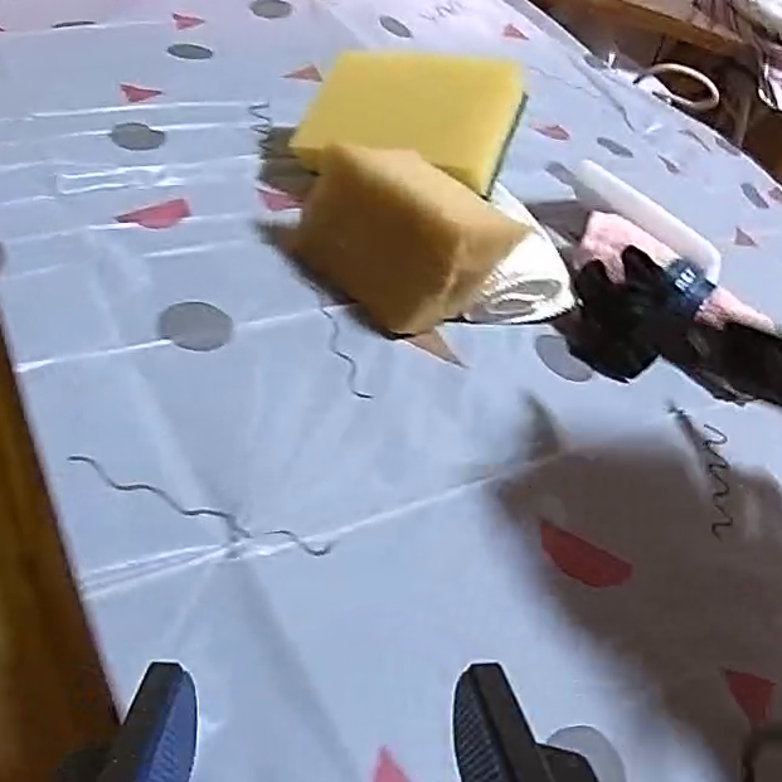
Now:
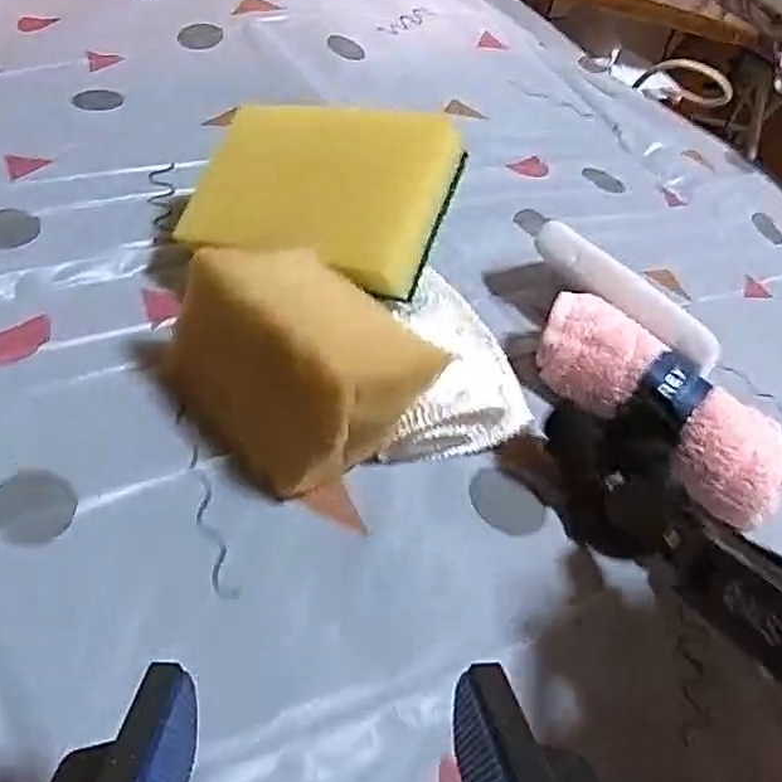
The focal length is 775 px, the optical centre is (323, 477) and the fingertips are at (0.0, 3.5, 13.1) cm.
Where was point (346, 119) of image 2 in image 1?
[436, 59]
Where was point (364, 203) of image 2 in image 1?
[455, 120]
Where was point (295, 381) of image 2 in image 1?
[420, 234]
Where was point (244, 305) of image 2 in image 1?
[377, 179]
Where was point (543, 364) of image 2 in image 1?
[580, 266]
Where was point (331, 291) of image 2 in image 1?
[439, 177]
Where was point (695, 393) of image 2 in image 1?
[703, 290]
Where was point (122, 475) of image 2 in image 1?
[267, 309]
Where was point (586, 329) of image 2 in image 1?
[615, 238]
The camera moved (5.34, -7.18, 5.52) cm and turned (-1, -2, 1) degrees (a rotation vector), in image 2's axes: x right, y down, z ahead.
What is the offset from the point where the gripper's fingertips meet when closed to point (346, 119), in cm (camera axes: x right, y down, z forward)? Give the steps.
In image 1: (436, 59)
Lens distortion: too large to triangulate
Estimated depth ≈ 27.6 cm
Right of the camera ≈ 0.9 cm
Down from the camera ≈ -13.8 cm
From the fingertips = (right, down, depth) - fingertips = (0.9, -13.8, 27.6) - (0.0, 3.5, 13.1) = (0.9, -17.3, 14.5) cm
Between the fingers? no
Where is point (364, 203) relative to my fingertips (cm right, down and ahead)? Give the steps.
In image 1: (455, 120)
Lens distortion: too large to triangulate
Estimated depth ≈ 26.5 cm
Right of the camera ≈ 1.5 cm
Down from the camera ≈ -9.8 cm
From the fingertips = (right, down, depth) - fingertips = (1.5, -9.8, 26.5) - (0.0, 3.5, 13.1) = (1.5, -13.3, 13.4) cm
Between the fingers? no
